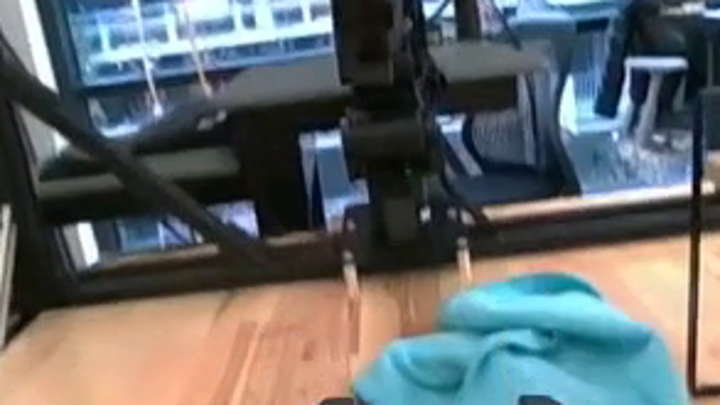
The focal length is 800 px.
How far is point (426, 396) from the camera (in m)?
0.506
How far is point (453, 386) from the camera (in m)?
0.509
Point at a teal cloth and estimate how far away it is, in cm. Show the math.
Pixel: (536, 339)
Edges: (354, 383), (676, 375)
Apparent span = sqrt((676 - 354)**2 + (383 - 375)**2) = 322 px
Real span ~ 20.0 cm
Distance = focal length * real span / apparent span = 800 * 20.0 / 322 = 49.7 cm
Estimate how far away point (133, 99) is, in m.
3.803
